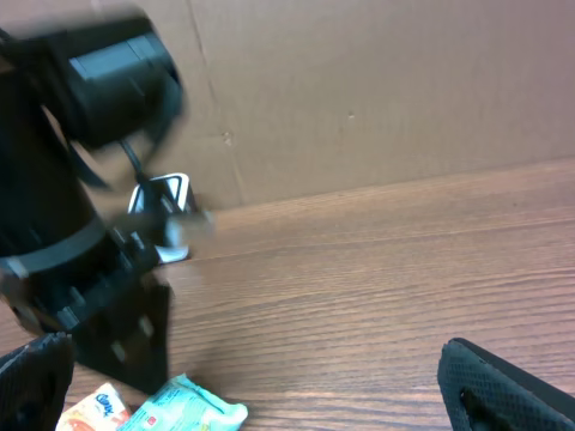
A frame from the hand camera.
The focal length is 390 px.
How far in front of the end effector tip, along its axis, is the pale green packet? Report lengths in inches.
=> around 4.9 inches
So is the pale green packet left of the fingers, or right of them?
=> left
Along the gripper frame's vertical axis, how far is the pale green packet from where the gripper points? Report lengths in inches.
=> down 6.8 inches
